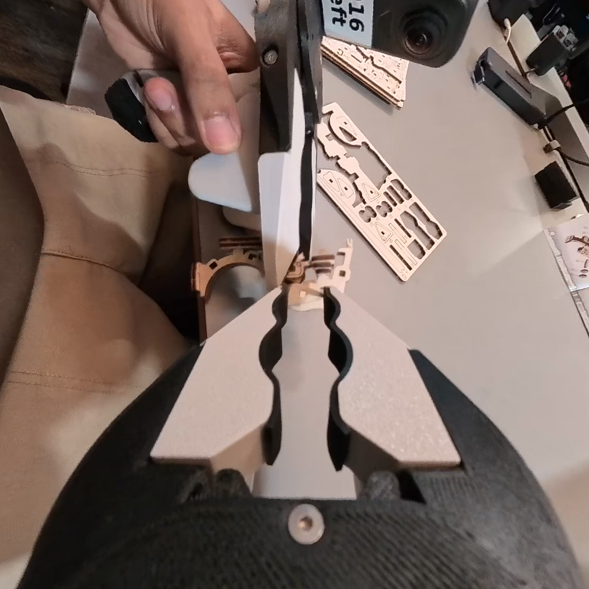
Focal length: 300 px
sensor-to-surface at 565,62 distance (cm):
165
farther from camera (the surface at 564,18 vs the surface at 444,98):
surface at 564,18
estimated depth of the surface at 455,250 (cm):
30
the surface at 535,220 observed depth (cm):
38
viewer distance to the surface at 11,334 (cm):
17
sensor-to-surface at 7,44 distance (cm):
101
